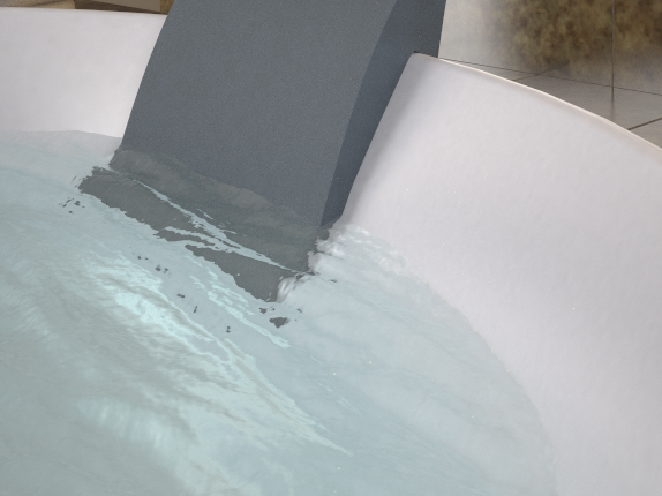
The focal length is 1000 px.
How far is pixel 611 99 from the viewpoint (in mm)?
1576

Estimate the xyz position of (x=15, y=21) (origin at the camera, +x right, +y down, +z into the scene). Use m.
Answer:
(-0.38, -0.27, 1.20)

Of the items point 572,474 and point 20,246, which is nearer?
point 572,474

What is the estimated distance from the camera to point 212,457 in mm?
537

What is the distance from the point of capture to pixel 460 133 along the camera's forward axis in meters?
0.75

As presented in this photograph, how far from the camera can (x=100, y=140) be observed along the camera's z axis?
1088mm

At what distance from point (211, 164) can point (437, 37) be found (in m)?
0.25

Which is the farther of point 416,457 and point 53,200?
point 53,200

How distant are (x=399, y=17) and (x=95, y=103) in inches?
17.0

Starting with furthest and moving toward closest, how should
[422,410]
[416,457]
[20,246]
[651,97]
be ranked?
[651,97] → [20,246] → [422,410] → [416,457]

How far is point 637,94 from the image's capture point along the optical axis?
1609 millimetres

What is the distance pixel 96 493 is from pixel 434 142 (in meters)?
0.37

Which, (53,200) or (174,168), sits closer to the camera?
(53,200)

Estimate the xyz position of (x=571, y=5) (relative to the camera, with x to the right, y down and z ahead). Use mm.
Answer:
(417, -406, 1676)

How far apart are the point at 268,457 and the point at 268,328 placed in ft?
0.52

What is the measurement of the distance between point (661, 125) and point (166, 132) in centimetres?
76

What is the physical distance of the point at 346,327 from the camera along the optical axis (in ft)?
2.16

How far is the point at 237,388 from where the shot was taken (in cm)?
58

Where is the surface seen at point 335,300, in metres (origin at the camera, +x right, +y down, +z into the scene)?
(0.00, 0.03, 0.69)

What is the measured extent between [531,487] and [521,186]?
21 cm

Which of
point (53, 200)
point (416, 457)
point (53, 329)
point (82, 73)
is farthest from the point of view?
point (82, 73)

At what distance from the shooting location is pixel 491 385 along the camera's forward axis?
22.6 inches

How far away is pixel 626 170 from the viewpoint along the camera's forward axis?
57 cm
